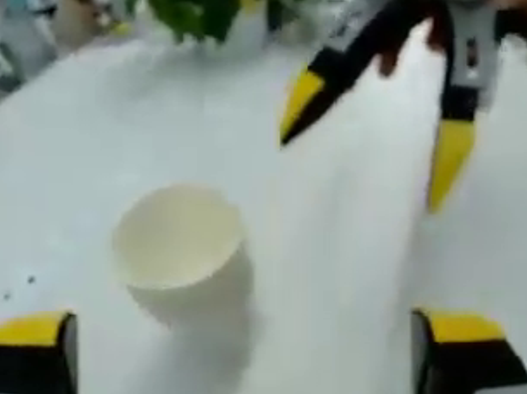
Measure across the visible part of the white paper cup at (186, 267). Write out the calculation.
Physical span ≈ 6.9 cm
Edges: (116, 267), (251, 267)
Span in the image = 251 - 116 = 135 px
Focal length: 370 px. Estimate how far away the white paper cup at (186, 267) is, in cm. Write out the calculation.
Distance from the camera = focal length * physical span / span in the image = 370 * 6.9 / 135 = 18.9 cm
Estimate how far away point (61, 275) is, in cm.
32.3
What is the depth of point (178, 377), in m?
0.227
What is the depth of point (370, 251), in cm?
28.9
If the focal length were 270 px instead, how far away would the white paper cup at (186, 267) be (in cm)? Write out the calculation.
Distance from the camera = focal length * physical span / span in the image = 270 * 6.9 / 135 = 13.8 cm
